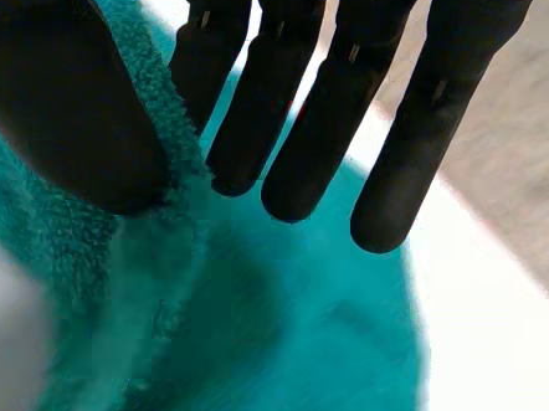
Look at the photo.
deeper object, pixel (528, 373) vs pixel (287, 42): Pixel (528, 373).
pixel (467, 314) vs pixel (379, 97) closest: Pixel (467, 314).
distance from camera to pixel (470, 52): 4.5 inches.
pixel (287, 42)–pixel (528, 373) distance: 13.4 inches.
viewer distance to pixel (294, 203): 5.2 inches.
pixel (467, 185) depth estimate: 23.1 inches.
